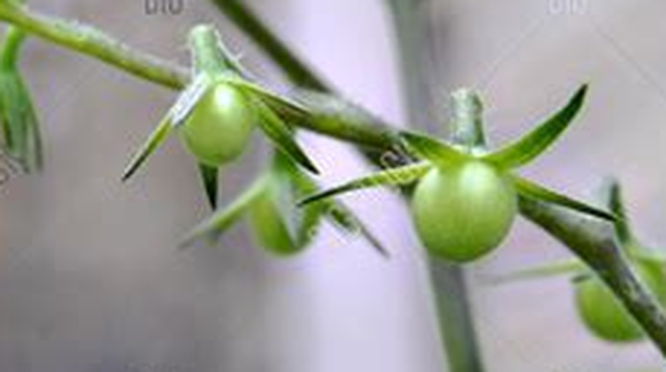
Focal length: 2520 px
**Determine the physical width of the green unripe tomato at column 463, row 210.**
1 cm

